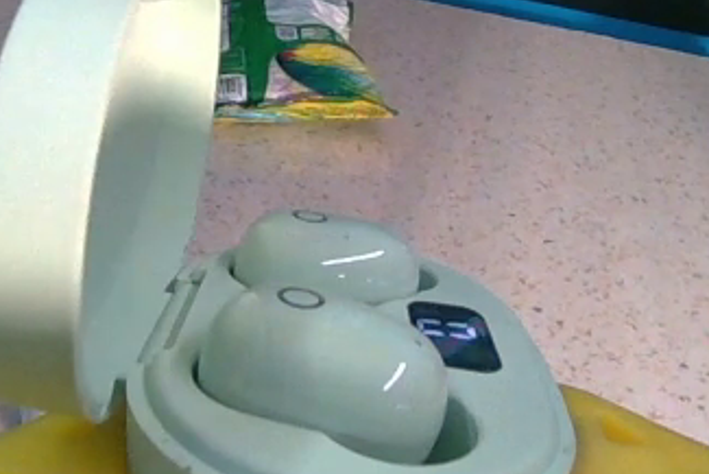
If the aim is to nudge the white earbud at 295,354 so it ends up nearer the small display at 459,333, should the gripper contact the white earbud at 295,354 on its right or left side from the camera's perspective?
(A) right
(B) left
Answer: (B)
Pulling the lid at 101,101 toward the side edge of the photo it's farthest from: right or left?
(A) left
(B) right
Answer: (B)
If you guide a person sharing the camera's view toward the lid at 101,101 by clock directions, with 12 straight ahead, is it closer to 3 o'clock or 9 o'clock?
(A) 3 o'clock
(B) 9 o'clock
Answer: (B)
